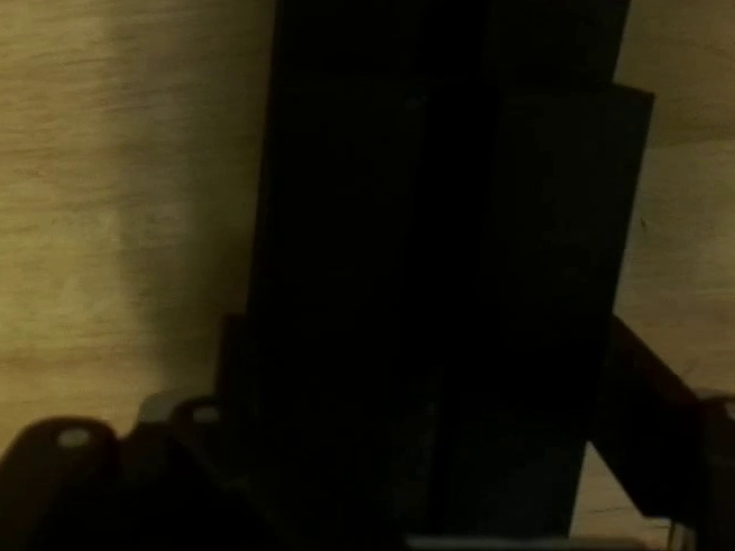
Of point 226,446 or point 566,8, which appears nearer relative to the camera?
point 226,446

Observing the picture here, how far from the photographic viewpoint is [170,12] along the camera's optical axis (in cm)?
17.4

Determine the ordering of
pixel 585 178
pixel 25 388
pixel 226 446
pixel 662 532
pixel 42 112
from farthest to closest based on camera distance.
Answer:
pixel 662 532 → pixel 25 388 → pixel 42 112 → pixel 585 178 → pixel 226 446

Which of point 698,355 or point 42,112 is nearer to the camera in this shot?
point 42,112

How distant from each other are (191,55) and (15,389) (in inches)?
3.74

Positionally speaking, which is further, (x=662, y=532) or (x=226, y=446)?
(x=662, y=532)

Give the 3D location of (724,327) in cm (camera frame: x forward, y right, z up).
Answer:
(21.5, 8.6, -1.2)

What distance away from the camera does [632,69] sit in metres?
0.190

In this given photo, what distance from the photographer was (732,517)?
99 mm

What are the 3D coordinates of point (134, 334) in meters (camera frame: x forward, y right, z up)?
(0.198, -0.058, -0.015)

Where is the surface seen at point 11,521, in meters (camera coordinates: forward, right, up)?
(0.092, -0.041, -0.029)

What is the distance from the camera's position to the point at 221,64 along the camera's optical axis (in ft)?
0.586

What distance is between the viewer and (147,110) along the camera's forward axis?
180 millimetres

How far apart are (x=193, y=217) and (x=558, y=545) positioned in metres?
0.117

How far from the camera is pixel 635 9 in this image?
18.6 centimetres

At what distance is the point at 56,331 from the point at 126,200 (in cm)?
3.8

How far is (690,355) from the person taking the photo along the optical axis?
0.710ft

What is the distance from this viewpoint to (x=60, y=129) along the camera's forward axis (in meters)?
0.179

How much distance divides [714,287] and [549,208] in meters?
0.087

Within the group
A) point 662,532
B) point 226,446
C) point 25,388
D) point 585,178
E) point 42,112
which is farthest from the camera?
point 662,532

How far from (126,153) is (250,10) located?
0.140 ft

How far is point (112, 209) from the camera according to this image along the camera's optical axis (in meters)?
0.187

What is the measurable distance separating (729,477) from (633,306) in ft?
0.352
